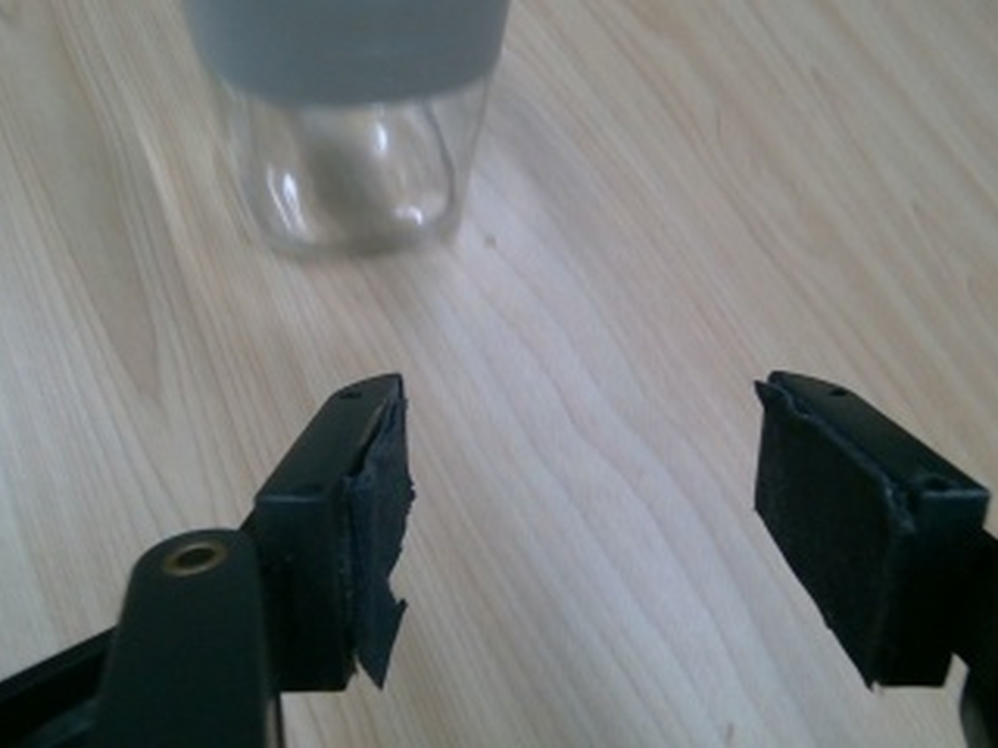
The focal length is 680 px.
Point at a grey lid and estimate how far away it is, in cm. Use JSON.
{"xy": [300, 51], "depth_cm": 13.8}
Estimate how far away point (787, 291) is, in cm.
25.4
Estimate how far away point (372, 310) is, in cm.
21.3
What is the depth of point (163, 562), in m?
0.065
